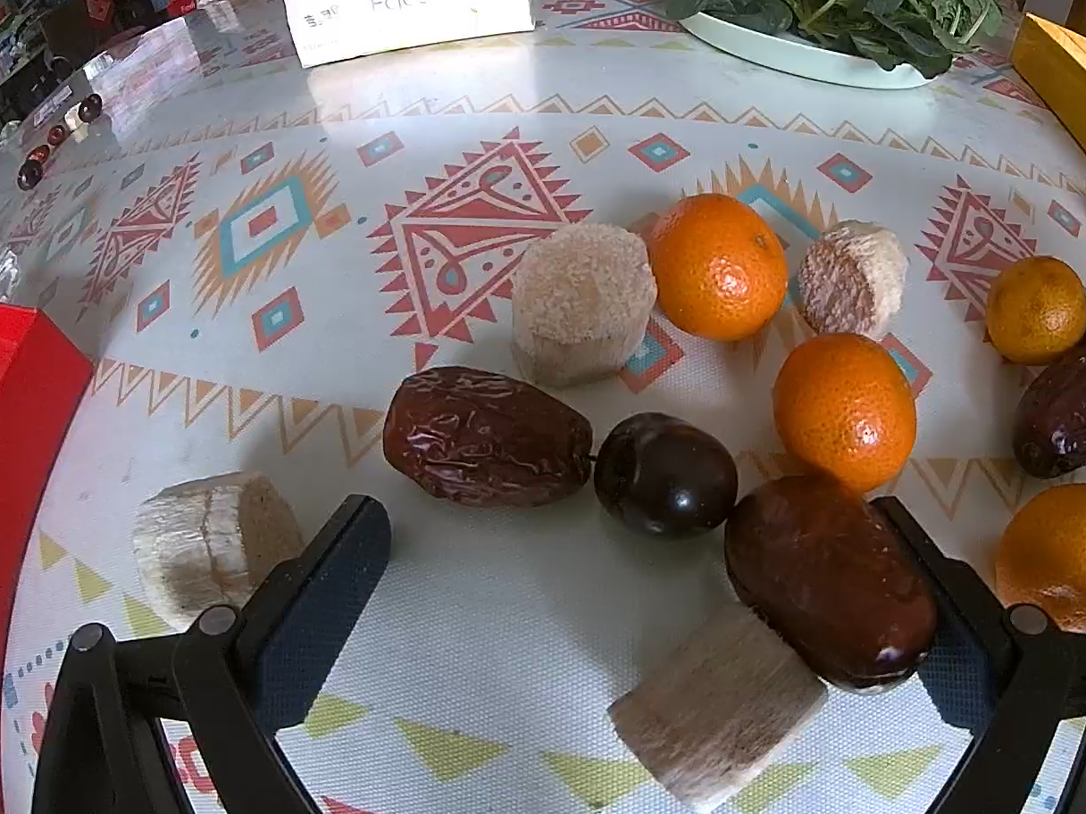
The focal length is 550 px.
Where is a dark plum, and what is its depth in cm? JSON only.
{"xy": [664, 472], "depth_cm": 9.5}
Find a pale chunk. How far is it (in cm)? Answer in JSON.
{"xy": [715, 712], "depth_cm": 7.3}
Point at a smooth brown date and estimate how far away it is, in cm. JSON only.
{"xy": [826, 579], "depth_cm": 7.8}
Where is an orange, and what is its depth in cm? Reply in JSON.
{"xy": [843, 410], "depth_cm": 9.8}
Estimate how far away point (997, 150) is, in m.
0.21
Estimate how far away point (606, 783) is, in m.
0.08
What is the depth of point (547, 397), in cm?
11.0
